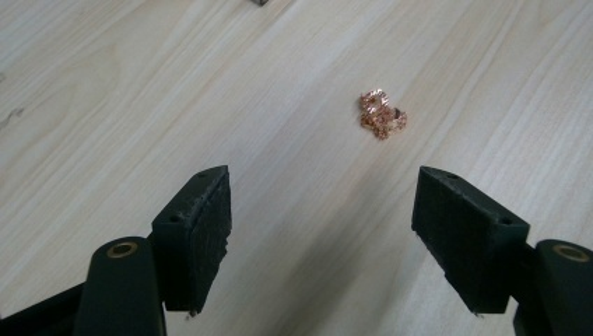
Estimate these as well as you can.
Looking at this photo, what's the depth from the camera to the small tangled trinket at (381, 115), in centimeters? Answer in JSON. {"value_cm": 15}
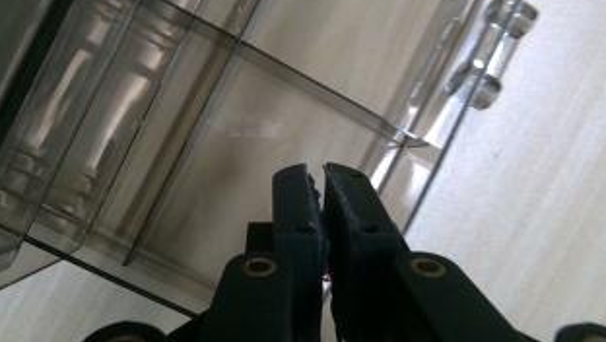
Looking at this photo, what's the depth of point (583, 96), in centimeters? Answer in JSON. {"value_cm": 15}
